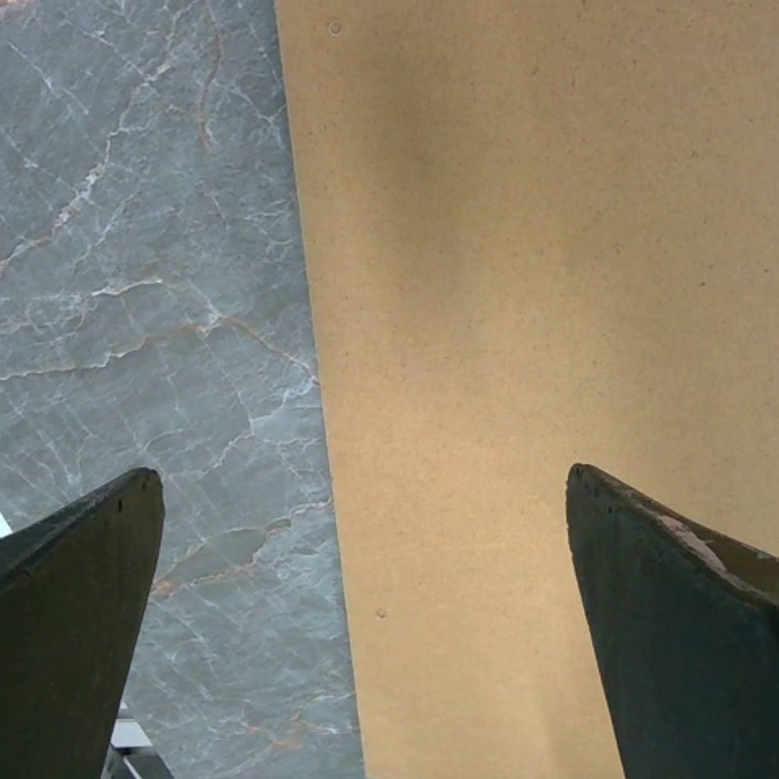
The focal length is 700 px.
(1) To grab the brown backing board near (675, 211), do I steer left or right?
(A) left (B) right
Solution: (B) right
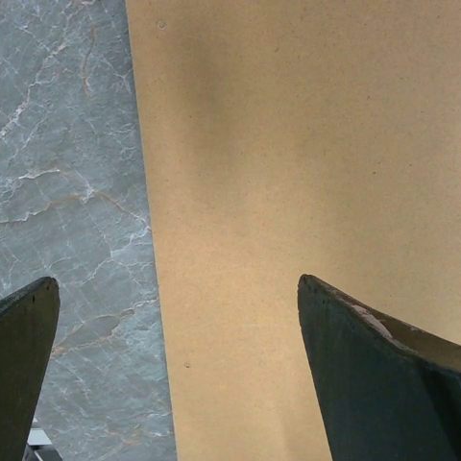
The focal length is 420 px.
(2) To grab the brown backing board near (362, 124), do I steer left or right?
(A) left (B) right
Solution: (B) right
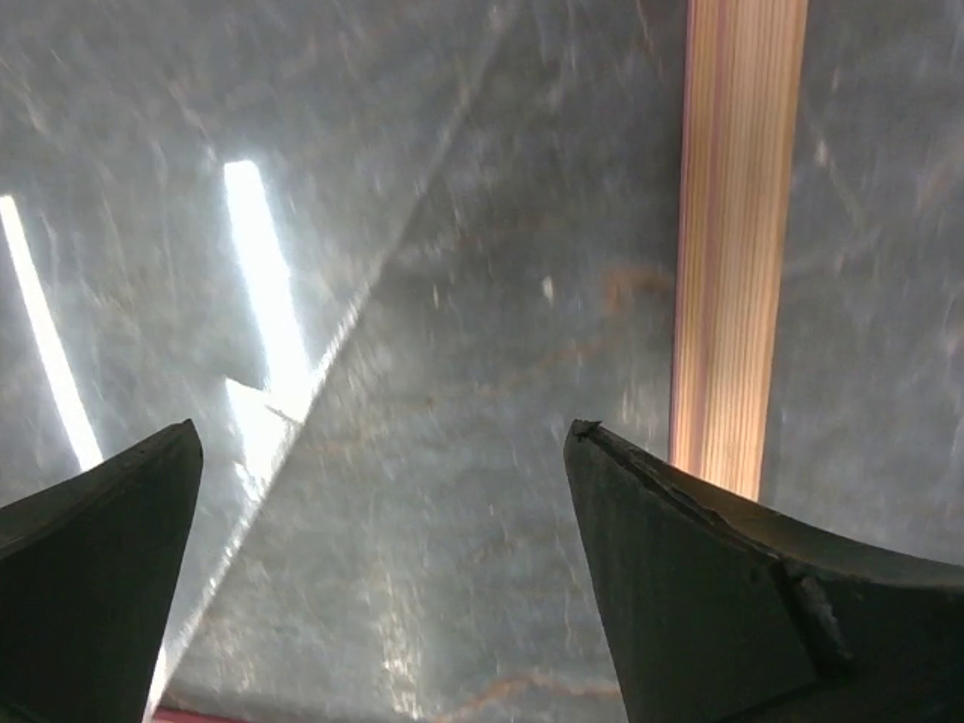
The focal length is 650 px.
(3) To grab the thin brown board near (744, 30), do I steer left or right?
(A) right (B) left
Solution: (A) right
